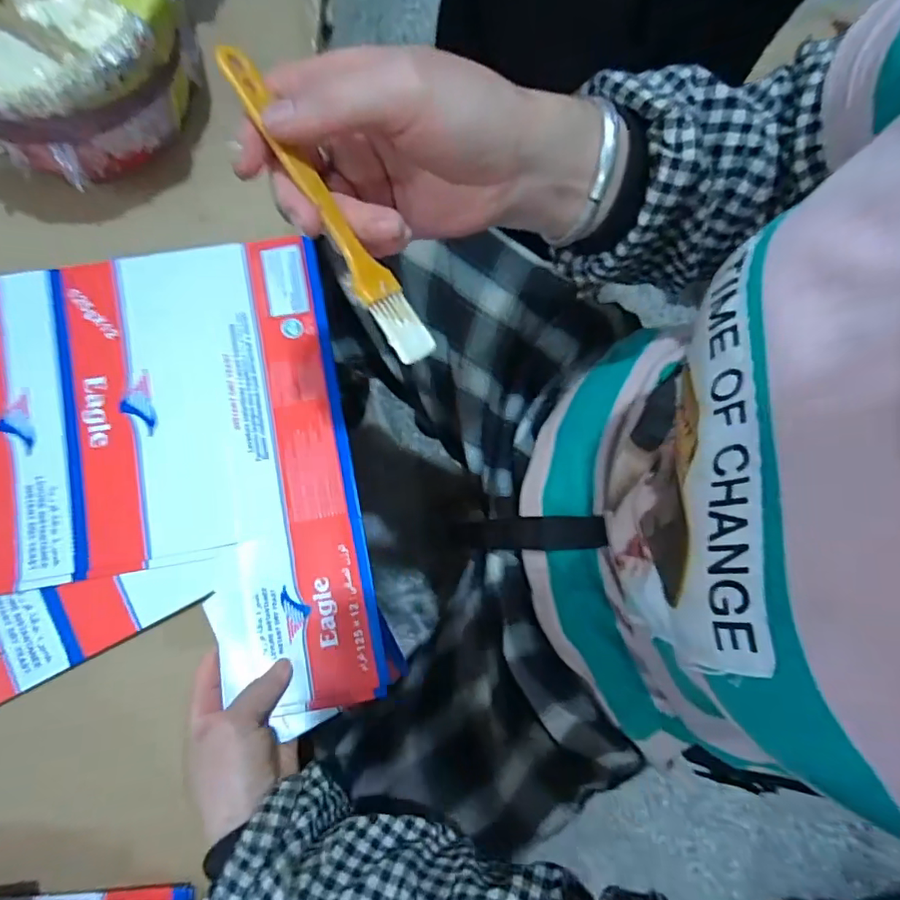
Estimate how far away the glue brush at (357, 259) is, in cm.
22.7
